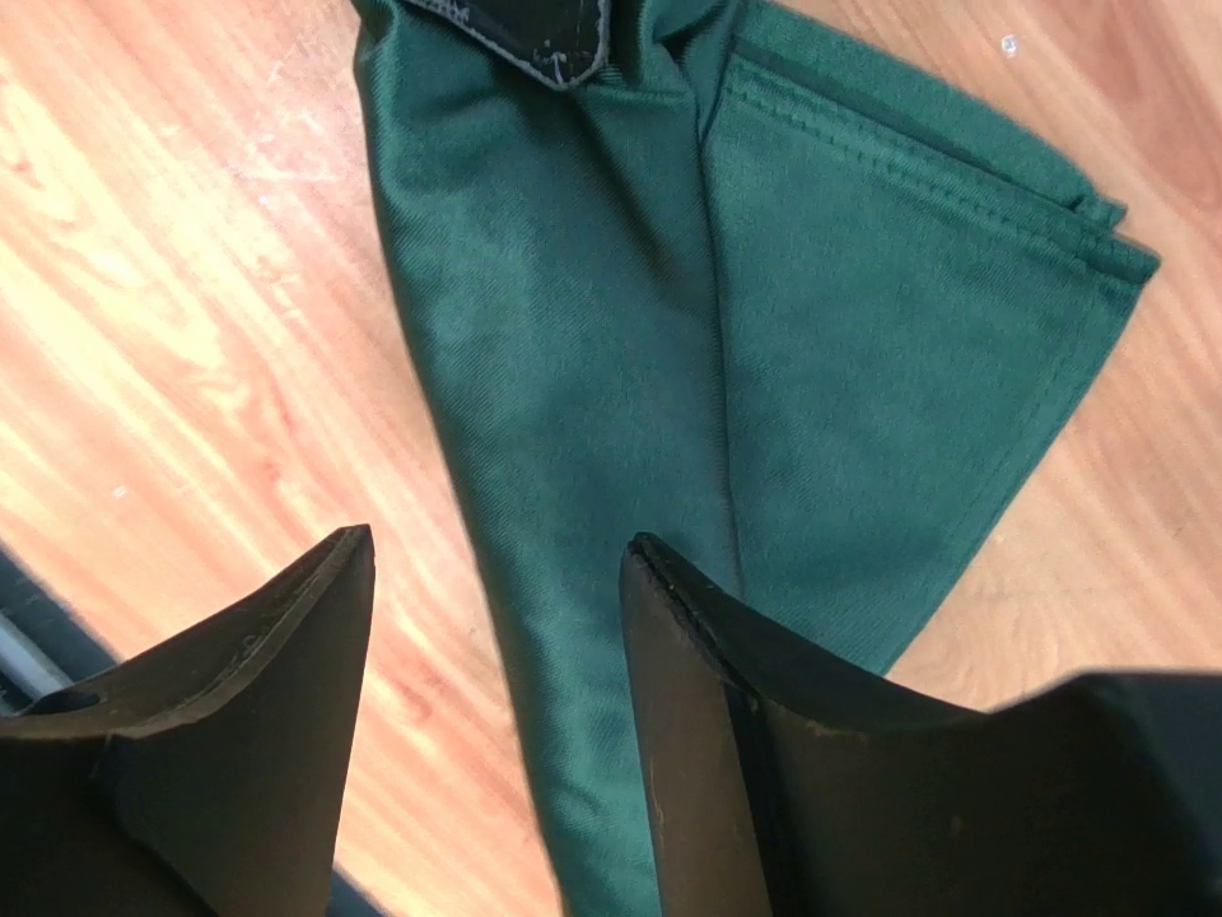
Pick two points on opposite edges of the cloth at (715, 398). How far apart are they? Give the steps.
Real size ≈ 14.8 cm
Edge pixels: (451, 472), (1146, 279)
Size in pixels = √((1146 - 451)² + (472 - 279)²) = 721 px
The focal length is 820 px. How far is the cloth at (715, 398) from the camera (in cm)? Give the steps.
Distance from the camera = focal length · real size / size in pixels = 820 · 14.8 / 721 = 16.8 cm
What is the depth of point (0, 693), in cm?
23.4
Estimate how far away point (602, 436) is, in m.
0.180
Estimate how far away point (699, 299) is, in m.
0.173
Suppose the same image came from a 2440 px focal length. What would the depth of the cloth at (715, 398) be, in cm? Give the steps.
Distance from the camera = focal length · real size / size in pixels = 2440 · 14.8 / 721 = 50.1 cm
